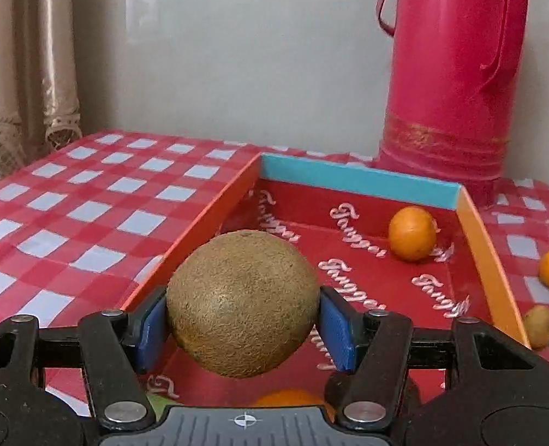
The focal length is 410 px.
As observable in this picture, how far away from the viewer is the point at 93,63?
0.580m

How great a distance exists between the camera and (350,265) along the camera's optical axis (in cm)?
29.6

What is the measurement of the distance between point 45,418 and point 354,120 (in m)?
0.528

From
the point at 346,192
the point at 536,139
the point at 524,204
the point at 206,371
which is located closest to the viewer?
the point at 206,371

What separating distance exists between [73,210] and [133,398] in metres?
0.317

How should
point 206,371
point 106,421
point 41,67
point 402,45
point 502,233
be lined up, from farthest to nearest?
point 41,67, point 402,45, point 502,233, point 206,371, point 106,421

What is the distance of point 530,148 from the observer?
0.486 meters

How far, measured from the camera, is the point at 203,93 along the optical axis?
565mm

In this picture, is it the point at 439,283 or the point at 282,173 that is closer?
the point at 439,283

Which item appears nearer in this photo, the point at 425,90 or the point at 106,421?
the point at 106,421

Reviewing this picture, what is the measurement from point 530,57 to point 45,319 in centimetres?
60.2

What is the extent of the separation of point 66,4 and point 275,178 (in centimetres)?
44.8

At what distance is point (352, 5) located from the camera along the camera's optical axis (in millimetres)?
467

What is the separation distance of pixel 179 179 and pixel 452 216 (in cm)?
27.0

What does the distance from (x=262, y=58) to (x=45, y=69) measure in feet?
1.087

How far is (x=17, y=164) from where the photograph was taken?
518mm

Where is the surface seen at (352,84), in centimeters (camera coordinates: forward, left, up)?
(51.3, -10.5, 18.1)

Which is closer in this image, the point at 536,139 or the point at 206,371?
the point at 206,371

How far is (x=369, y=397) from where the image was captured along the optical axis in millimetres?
69

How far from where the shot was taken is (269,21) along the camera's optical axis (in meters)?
0.501

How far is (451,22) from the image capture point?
32.0 cm

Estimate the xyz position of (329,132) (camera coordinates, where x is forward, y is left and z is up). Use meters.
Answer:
(0.547, -0.076, 0.123)

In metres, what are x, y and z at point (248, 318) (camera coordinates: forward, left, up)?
(0.116, 0.007, -0.028)
